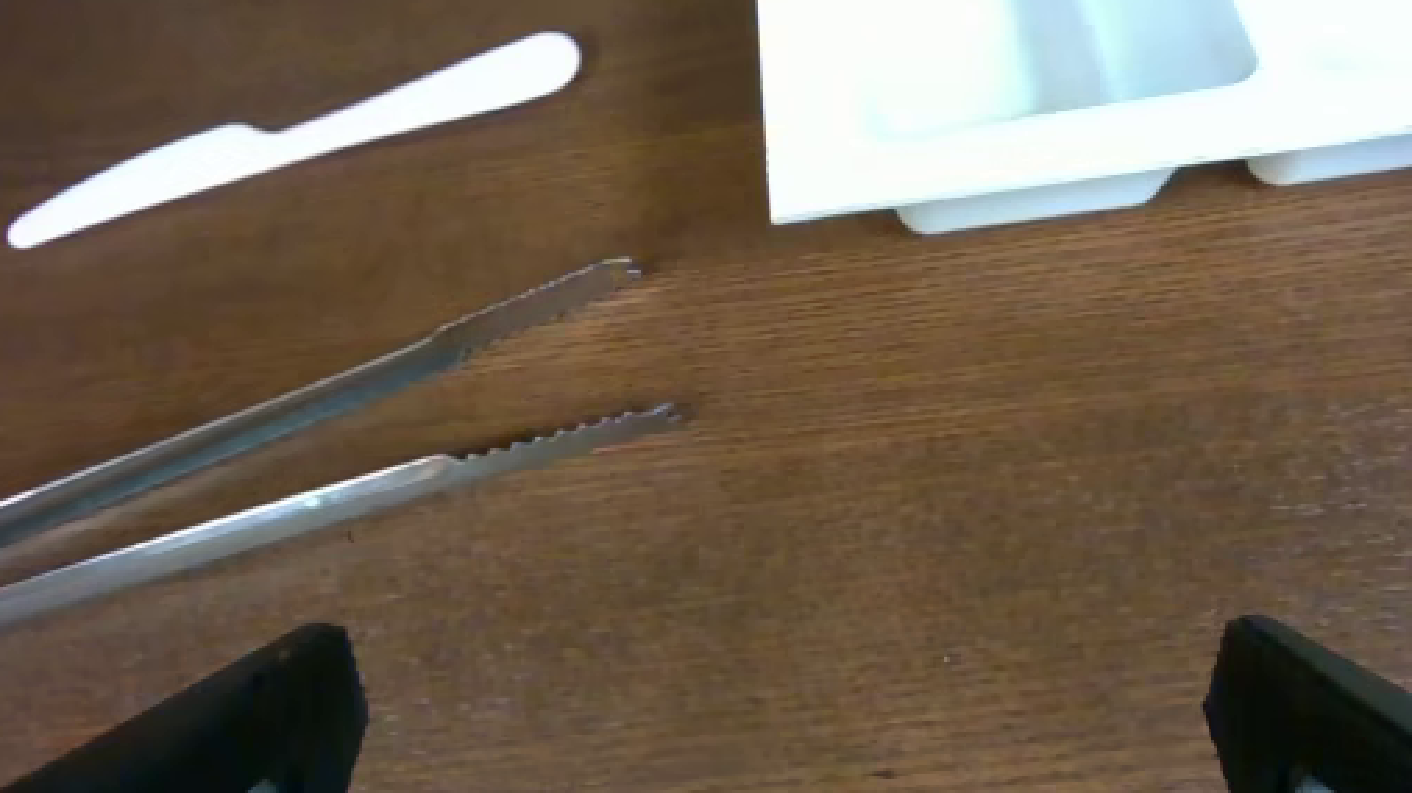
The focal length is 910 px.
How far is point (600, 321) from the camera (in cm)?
21.6
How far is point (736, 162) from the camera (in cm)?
23.1
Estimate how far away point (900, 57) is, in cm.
23.8
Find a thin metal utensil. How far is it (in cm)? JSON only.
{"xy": [433, 474], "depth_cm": 20.3}
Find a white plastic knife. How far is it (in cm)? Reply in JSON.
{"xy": [524, 70], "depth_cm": 25.5}
